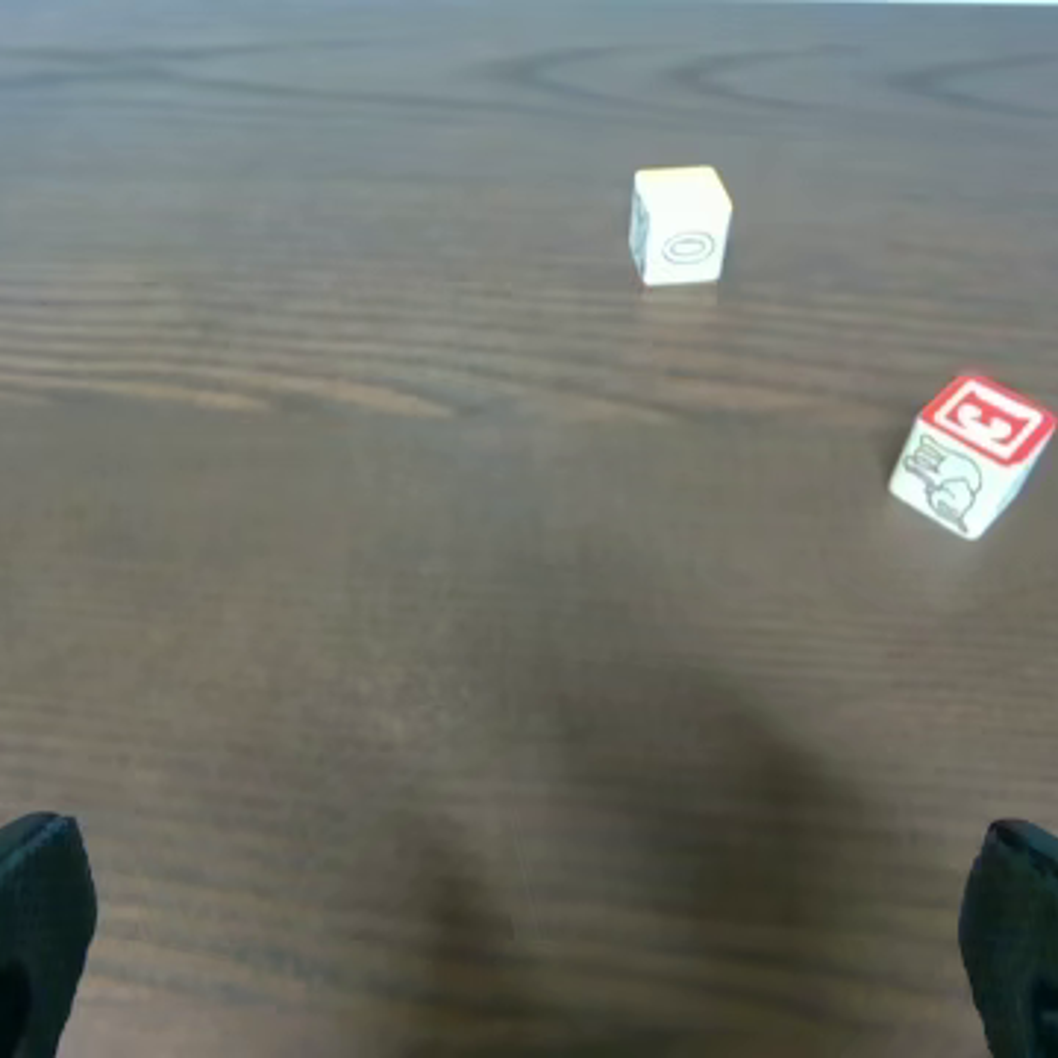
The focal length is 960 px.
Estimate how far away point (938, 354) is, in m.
0.33
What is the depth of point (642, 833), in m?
0.22
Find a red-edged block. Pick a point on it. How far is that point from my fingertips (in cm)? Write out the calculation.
Where the fingertips would meet: at (509, 868), depth ≈ 9.5 cm
Red-edged block: at (977, 409), depth ≈ 27.1 cm
Forward = object depth − fingertip depth = 27.1 − 9.5 = 17.6 cm
Right of the fingertips ≈ 13.1 cm
Down from the fingertips ≈ -6.8 cm
Total distance = √(forward² + right² + down²) = √(17.6² + 13.1² + (-6.8)²) = 23.0 cm
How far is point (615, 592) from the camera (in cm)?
26.8
